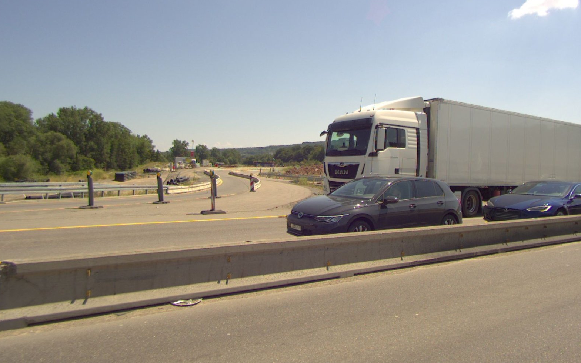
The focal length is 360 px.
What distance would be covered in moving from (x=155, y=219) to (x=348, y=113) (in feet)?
22.9

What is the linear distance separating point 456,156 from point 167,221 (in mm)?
9802

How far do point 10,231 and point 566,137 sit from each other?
21106 millimetres

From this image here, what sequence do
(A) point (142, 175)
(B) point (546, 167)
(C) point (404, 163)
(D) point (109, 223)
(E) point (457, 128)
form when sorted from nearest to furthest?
(D) point (109, 223)
(C) point (404, 163)
(E) point (457, 128)
(B) point (546, 167)
(A) point (142, 175)

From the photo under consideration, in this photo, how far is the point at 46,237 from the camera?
7.55 meters

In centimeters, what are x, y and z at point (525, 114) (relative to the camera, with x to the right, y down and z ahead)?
(968, -264, 1496)

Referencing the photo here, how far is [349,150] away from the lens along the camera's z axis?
11.7m

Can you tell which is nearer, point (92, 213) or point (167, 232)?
point (167, 232)

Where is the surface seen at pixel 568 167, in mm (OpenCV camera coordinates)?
(13068, -644, 17065)

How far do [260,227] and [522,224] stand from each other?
597 cm

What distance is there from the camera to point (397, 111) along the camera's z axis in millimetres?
11546

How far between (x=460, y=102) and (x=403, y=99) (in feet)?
7.81

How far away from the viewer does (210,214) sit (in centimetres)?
1192

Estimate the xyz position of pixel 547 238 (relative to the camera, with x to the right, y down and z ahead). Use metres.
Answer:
(5.85, 1.24, 8.30)

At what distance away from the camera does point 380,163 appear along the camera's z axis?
11.1 metres

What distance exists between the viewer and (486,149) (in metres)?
13.7

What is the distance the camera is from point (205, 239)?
772 centimetres

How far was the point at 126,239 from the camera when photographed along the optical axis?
24.7ft

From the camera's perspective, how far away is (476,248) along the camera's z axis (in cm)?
691

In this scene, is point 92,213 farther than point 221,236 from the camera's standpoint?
Yes

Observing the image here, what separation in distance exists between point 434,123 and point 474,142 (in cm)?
215

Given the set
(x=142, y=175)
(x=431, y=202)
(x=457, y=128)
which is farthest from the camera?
(x=142, y=175)

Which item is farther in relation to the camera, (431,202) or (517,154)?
(517,154)
